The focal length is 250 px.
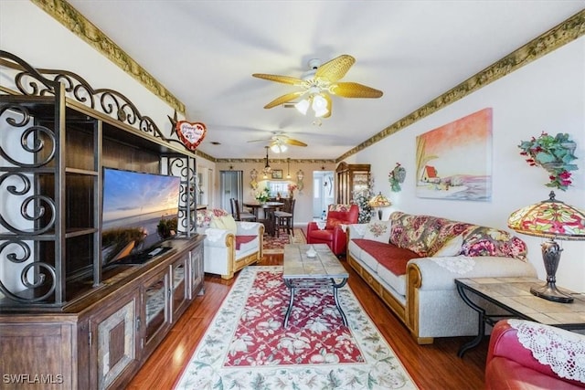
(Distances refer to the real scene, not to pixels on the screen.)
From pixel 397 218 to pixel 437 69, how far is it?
2235 millimetres

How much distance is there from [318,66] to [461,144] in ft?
6.35

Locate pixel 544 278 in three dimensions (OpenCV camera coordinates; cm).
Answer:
(214, 71, 210)

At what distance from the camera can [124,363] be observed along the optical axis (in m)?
1.58

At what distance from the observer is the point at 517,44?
6.96ft

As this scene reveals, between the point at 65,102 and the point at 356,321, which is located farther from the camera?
the point at 356,321

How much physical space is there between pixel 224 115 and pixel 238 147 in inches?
114

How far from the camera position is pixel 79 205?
1732 mm

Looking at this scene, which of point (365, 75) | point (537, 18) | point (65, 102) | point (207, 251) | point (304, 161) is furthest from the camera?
point (304, 161)

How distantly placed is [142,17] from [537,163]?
319 centimetres

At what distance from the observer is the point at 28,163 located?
1.47 m

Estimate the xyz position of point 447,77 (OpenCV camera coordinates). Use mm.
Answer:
(1713, -1303, 2725)

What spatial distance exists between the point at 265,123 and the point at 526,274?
401cm

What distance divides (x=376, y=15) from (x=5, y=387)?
2.99m

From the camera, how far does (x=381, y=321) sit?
2.47 meters

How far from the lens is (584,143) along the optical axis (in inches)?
69.1

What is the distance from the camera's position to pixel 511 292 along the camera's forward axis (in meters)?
1.66

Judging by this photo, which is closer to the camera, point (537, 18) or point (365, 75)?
point (537, 18)

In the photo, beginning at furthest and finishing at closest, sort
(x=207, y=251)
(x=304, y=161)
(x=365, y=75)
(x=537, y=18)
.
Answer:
(x=304, y=161), (x=207, y=251), (x=365, y=75), (x=537, y=18)

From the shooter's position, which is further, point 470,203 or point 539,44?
point 470,203

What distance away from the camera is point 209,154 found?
8.27 m

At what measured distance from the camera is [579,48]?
70.3 inches

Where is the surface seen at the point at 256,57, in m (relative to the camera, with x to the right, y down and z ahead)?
(-0.34, -1.29, 2.31)
